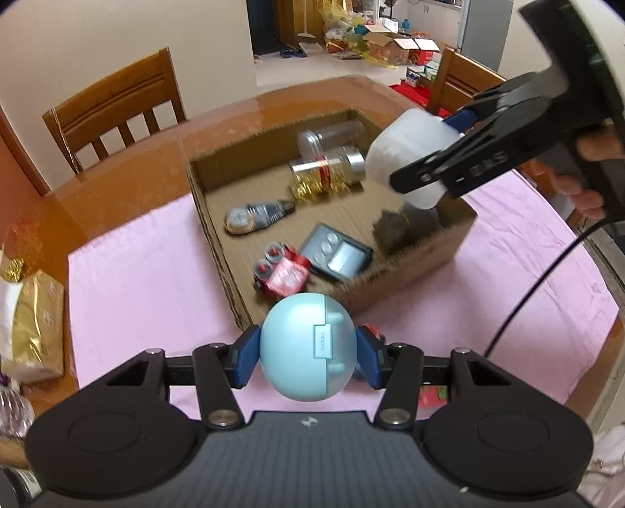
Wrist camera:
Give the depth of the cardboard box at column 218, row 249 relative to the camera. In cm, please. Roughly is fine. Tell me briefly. Roughly 26 cm from the viewpoint.
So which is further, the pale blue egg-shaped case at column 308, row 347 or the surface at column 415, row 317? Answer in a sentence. The more distant is the surface at column 415, row 317.
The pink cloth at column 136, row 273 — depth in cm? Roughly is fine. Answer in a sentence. It's 32 cm away.
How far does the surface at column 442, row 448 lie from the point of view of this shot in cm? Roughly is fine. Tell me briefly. 5 cm, roughly.
